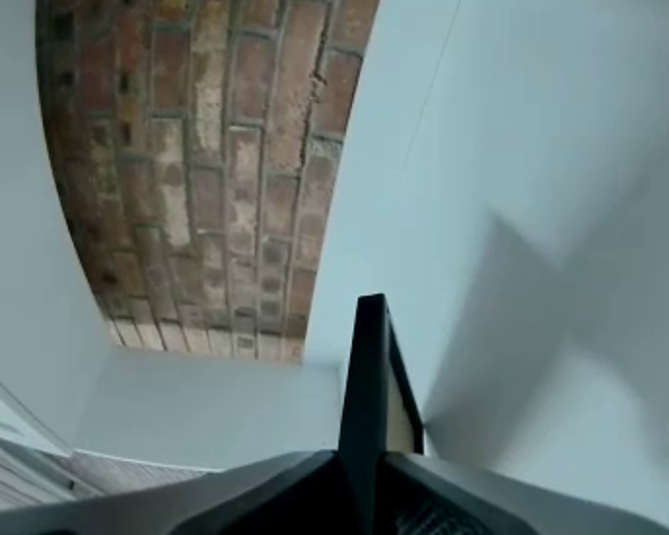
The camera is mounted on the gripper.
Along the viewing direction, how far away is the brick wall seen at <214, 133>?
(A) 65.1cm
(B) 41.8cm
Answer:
B
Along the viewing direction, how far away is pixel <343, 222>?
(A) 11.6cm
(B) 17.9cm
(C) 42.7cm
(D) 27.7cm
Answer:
C
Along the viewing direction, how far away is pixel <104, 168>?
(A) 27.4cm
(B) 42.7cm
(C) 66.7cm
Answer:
B
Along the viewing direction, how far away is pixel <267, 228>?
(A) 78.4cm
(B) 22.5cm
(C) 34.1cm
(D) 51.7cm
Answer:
D
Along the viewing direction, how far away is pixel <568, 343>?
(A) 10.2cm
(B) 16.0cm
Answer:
A
